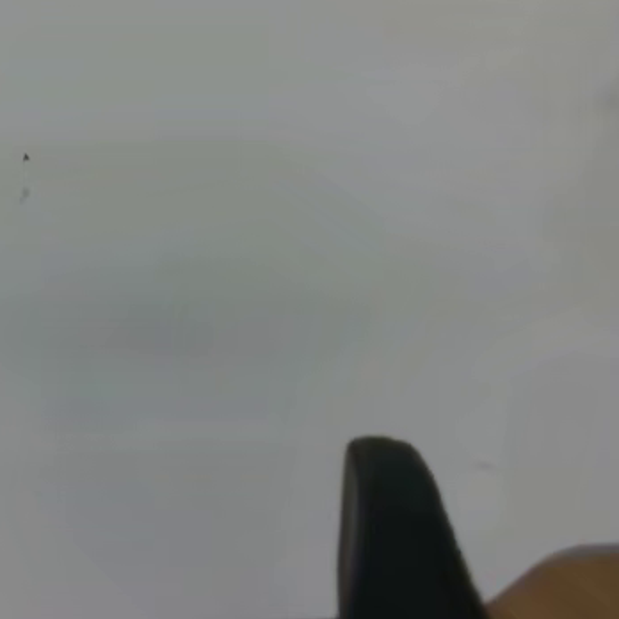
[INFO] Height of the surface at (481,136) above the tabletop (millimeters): 0
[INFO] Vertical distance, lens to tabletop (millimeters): 477
